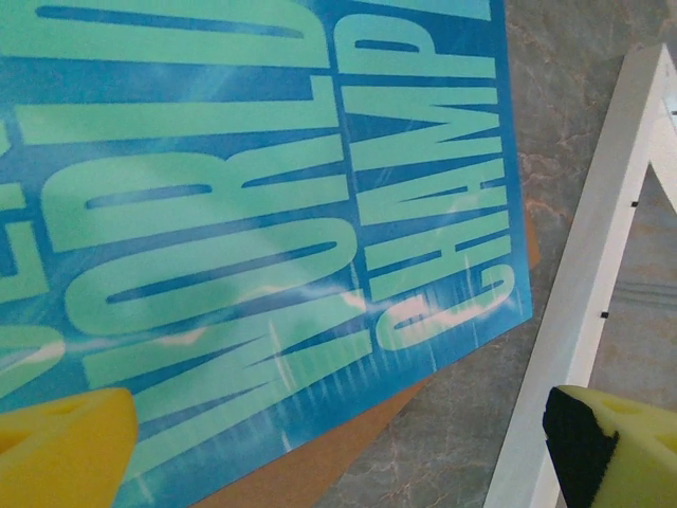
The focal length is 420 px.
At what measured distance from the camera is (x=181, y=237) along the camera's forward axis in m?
0.13

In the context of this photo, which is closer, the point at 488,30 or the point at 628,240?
the point at 488,30

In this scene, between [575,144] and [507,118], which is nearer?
[507,118]

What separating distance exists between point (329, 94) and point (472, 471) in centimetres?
21.1

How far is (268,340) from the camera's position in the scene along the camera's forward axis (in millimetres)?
153

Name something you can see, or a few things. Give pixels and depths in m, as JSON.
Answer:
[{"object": "backing board", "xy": [307, 467], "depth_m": 0.166}, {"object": "tabletop", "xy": [550, 116], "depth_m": 0.261}]

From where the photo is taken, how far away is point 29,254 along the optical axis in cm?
11.1

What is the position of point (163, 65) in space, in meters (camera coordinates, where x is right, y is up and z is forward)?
(-0.053, 0.059, 0.128)

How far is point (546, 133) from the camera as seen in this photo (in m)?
0.26

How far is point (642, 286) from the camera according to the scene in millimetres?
359

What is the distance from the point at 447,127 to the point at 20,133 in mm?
170

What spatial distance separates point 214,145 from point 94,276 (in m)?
0.06

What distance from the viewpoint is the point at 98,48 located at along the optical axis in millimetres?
118

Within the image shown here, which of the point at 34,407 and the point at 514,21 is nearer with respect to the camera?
the point at 34,407

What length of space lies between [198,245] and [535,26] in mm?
240

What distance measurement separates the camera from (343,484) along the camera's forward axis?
17.9 cm

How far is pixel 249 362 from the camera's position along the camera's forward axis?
149 millimetres

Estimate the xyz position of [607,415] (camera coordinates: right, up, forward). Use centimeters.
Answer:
(4.9, -2.9, 7.4)
